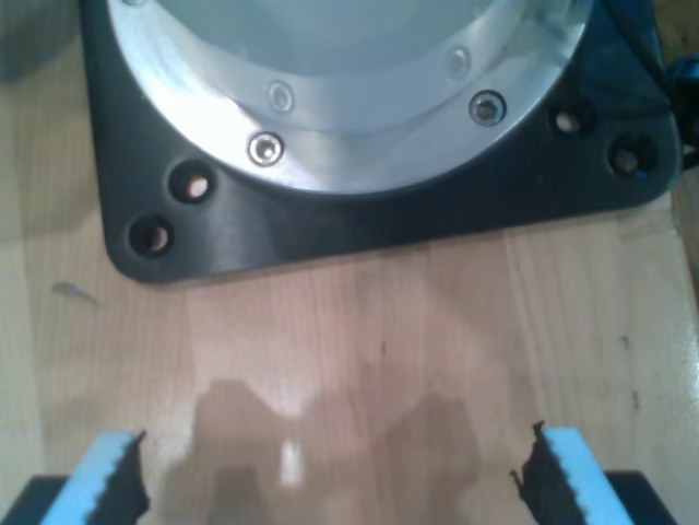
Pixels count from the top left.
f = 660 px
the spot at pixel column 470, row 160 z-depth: 15.3 centimeters
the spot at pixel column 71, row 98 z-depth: 18.4 centimeters
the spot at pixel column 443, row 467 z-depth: 16.6 centimeters
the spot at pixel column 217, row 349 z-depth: 17.4 centimeters
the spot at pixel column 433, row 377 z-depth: 16.8 centimeters
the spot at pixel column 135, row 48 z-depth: 16.3 centimeters
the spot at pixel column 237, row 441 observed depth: 17.1 centimeters
